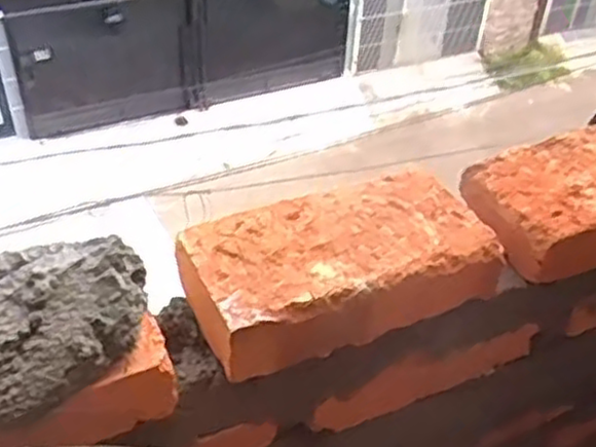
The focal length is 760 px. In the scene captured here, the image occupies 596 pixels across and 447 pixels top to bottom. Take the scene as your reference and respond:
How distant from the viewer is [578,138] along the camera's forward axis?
1.983ft

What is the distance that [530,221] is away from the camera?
52.5 cm

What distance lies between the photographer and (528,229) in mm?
525

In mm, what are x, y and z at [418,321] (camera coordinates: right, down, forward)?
(80, 65, 492)

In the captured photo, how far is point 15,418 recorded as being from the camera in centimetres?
37.7

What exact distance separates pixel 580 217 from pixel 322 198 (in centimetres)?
18.3

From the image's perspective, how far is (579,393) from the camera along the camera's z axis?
28.94 inches

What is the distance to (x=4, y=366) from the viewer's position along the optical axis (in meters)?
0.376

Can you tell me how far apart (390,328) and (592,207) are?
0.586ft

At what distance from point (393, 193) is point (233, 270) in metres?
0.139

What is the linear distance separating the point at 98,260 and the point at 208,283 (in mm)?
72

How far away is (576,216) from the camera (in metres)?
0.526

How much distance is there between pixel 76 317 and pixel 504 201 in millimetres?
311

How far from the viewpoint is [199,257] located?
47.8cm

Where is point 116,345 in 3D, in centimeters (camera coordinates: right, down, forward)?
(-9.5, 6.5, 40.2)

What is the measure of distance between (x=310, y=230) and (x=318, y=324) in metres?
0.075

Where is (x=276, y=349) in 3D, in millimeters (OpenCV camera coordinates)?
(-12, 76, 447)

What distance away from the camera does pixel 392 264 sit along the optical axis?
1.558ft
